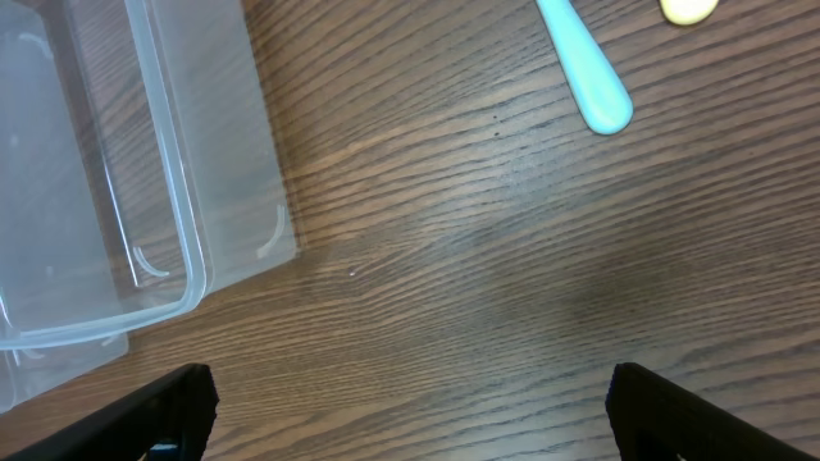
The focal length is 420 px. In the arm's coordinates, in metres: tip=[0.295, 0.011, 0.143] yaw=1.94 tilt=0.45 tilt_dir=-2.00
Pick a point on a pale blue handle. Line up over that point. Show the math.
Pale blue handle: pixel (602, 96)
Where the gripper would land: (491, 262)
Gap right in the picture: about 0.052 m
Gap up in the picture: about 0.088 m
Picture right, in the arm's axes = (cos(yaw), sin(yaw)) = (cos(1.94), sin(1.94)) = (-0.361, 0.933)
Picture up, in the arm's axes = (-sin(yaw), cos(yaw)) = (-0.933, -0.361)
Move = gap right * picture right + gap up * picture up = 0.052 * (-0.361, 0.933) + 0.088 * (-0.933, -0.361) = (-0.101, 0.017) m
Goal = tip + move = (0.295, 0.011) + (-0.101, 0.017) = (0.194, 0.028) m
Length of the move = sqrt((-0.101)^2 + 0.017^2) = 0.102 m
Lined up before the move (within 0.02 m)? 0.102 >= 0.02, so no
